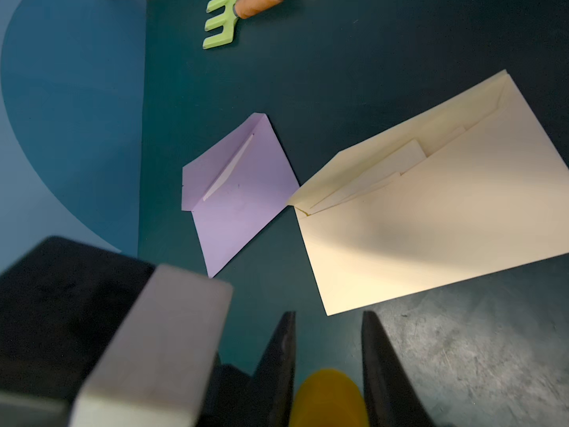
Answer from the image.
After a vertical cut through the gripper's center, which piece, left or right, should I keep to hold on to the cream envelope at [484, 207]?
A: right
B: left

A

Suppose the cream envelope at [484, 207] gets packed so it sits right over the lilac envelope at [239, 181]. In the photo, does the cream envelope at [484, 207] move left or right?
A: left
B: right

A

